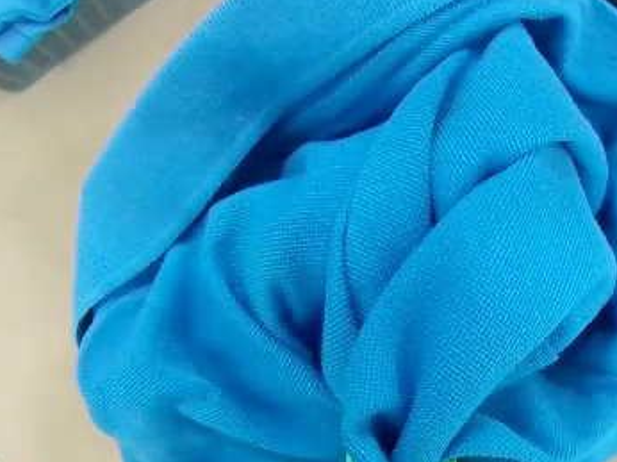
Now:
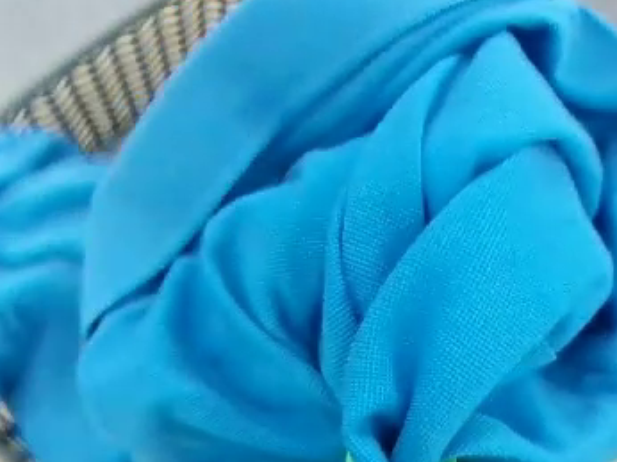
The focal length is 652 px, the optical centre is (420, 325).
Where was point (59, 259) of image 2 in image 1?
out of view
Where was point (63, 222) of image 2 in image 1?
out of view
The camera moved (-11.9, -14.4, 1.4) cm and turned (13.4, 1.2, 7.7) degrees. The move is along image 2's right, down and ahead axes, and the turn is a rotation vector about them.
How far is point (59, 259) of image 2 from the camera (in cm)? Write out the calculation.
In image 1: out of view, so can't triangulate
Estimated depth ≈ 29.0 cm
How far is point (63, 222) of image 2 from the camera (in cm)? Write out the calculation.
In image 1: out of view, so can't triangulate
Estimated depth ≈ 28.8 cm
